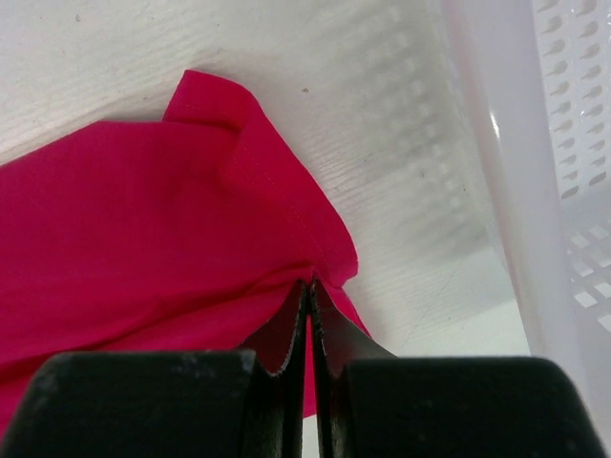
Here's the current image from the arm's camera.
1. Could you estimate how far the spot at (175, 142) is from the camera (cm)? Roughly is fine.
15 cm, roughly.
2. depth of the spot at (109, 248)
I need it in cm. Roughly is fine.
Maybe 16 cm.
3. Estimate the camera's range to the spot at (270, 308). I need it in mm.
About 173 mm.
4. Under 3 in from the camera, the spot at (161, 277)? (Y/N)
N.
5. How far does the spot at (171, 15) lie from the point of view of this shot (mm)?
It's roughly 137 mm from the lens.
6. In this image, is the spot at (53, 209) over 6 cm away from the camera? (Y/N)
Y.
